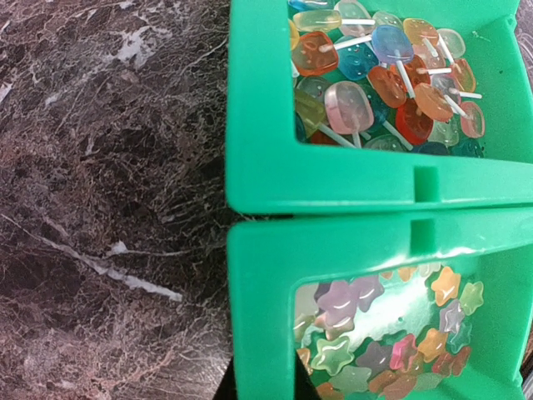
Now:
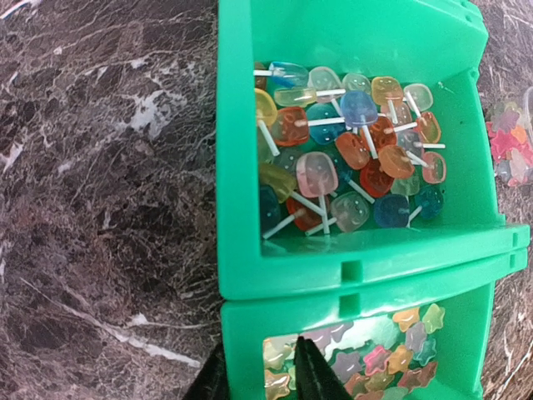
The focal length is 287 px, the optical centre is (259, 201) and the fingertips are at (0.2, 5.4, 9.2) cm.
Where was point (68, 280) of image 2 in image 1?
[49, 210]
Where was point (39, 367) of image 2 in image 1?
[17, 312]
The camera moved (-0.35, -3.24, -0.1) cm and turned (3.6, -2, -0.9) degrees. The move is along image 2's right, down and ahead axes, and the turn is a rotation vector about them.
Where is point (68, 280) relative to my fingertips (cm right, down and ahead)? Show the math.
Match in image 1: (49, 210)
Lens distortion: too large to triangulate
Depth ≈ 13.0 cm
Right of the camera ≈ -10.6 cm
Down from the camera ≈ 4.4 cm
From the fingertips = (right, down, depth) − fingertips = (-10.6, 4.4, 13.0) − (0.2, 5.4, 9.2) = (-10.8, -1.0, 3.8) cm
Would closing now pinch that exact spot? no
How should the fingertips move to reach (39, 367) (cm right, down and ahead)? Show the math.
Match in image 1: (17, 312)
Lens distortion: too large to triangulate
Depth ≈ 11.9 cm
Right of the camera ≈ -13.6 cm
Down from the camera ≈ 10.3 cm
From the fingertips = (right, down, depth) − fingertips = (-13.6, 10.3, 11.9) − (0.2, 5.4, 9.2) = (-13.8, 4.9, 2.7) cm
Would closing now pinch that exact spot? no
